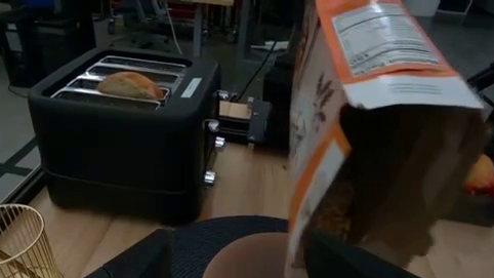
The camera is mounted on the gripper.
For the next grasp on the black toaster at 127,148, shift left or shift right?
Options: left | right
left
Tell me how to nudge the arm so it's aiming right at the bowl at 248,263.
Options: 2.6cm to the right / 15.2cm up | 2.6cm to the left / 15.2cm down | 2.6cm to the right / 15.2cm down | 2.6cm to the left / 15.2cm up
2.6cm to the right / 15.2cm down
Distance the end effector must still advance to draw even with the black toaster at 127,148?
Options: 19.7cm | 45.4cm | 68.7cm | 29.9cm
29.9cm
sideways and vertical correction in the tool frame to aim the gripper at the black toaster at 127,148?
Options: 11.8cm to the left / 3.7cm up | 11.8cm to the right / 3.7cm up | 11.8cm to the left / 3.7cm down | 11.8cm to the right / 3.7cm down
11.8cm to the left / 3.7cm down
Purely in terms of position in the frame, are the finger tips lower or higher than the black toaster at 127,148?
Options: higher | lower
lower
